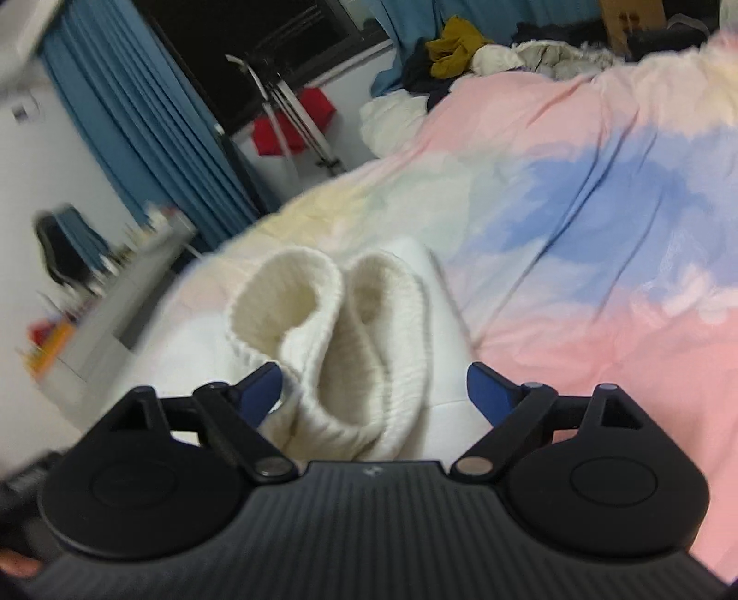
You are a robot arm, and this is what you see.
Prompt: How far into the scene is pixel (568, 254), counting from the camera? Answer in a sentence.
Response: The range from the camera to pixel (568, 254) is 23.1 cm.

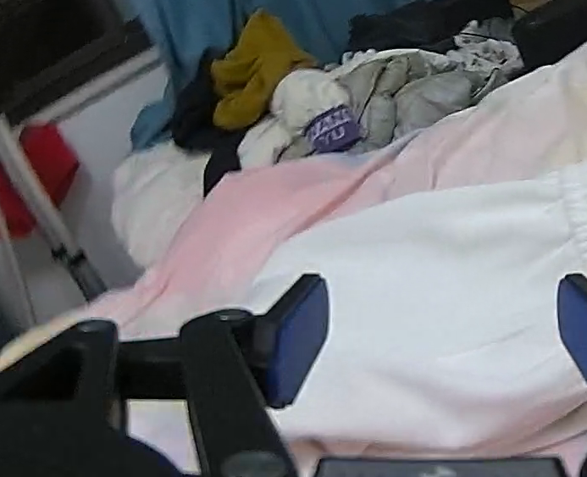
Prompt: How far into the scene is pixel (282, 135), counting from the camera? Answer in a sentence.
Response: The range from the camera to pixel (282, 135) is 122.8 cm.

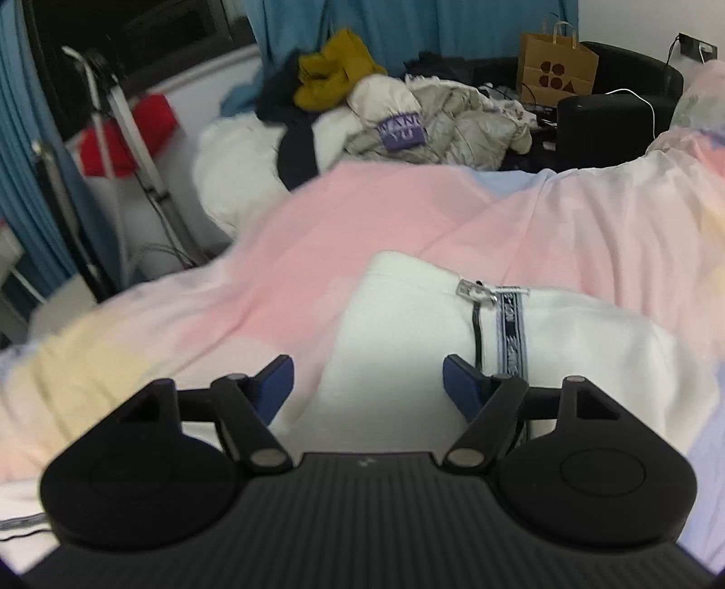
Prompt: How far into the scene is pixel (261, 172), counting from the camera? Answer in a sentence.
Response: The range from the camera to pixel (261, 172) is 71.3 cm.

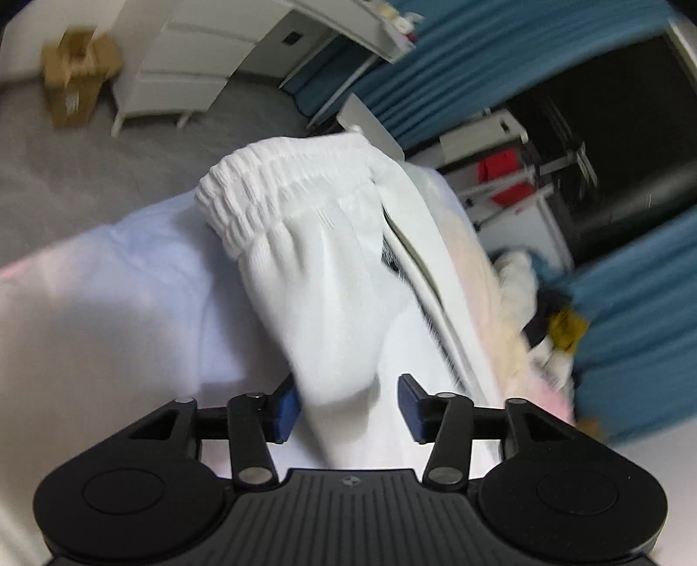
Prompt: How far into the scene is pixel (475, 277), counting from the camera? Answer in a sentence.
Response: The range from the camera to pixel (475, 277) is 59.9 cm.

